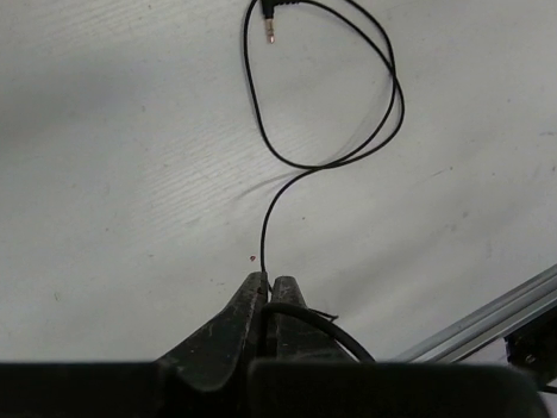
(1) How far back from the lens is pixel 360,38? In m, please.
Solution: Pixel 360,38 sits about 0.328 m away.
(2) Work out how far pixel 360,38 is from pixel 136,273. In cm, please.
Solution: It comes to 22.6 cm.
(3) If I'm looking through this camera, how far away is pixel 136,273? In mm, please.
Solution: Depth: 328 mm.
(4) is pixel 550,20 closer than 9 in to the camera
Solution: No
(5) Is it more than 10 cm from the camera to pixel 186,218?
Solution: Yes
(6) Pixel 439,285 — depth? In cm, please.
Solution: Looks like 42.3 cm.
